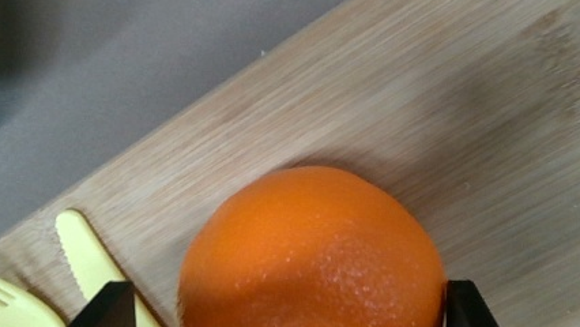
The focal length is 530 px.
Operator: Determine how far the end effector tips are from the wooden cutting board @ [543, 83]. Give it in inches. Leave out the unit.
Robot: 4.0
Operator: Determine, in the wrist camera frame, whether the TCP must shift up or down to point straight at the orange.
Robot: up
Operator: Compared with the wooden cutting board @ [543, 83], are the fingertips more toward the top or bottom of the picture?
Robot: bottom
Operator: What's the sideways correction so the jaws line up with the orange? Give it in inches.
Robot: right: 0.3
